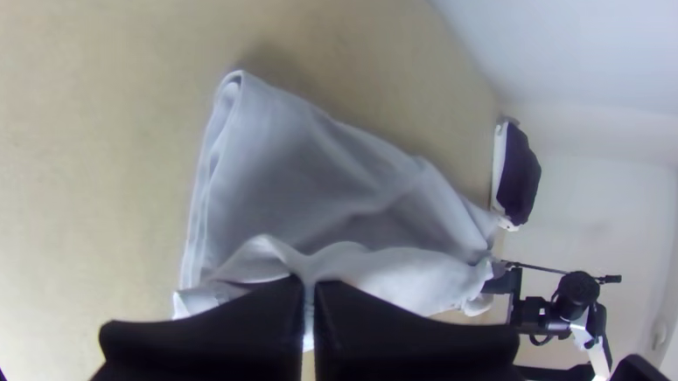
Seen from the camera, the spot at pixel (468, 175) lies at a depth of 47.9 cm.
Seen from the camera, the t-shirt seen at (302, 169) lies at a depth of 17.7 cm.
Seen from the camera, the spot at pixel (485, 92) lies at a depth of 56.5 cm.
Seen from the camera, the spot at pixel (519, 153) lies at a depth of 62.7 cm.
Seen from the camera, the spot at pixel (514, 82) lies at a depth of 89.4 cm.
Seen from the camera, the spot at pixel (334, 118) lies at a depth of 22.0 cm.
